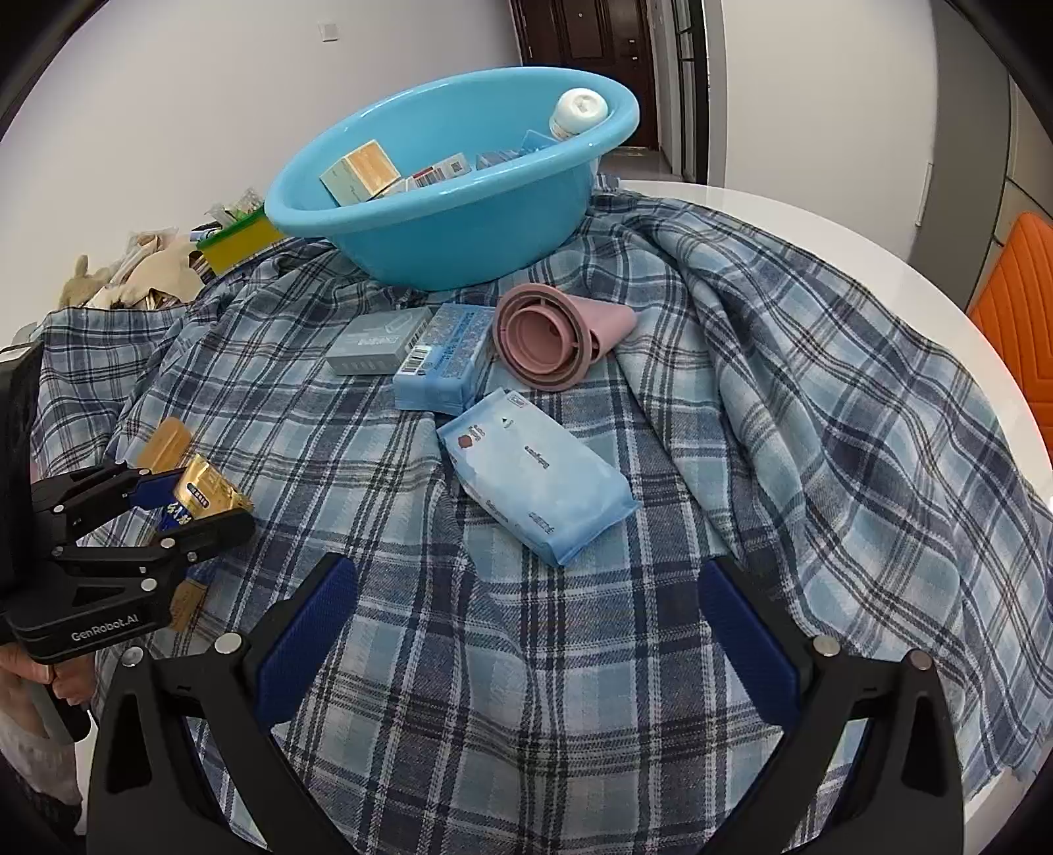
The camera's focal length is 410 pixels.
If the robot picked up the grey box at pixel 374,342, which horizontal direction would it need to carry it to reach the white bottle?
Answer: Right.
In the image, is the pale blue wet wipes pack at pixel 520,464 up or down from the white bottle?
Answer: Down.
With the gripper camera view in mind, would the pale blue wet wipes pack be narrower than 66 millimetres?
Answer: Yes.
In image coordinates, must the plaid cloth at pixel 495,702 move up or down to reach the pale blue wet wipes pack?
Answer: Up.
From what you can see on screen, is the grey box at pixel 374,342 up or down from the plaid cloth at pixel 495,702?
Answer: Up.
Taking the grey box at pixel 374,342 as the reference, is the plaid cloth at pixel 495,702 farther or closer from the camera's point of view?
Answer: Closer.
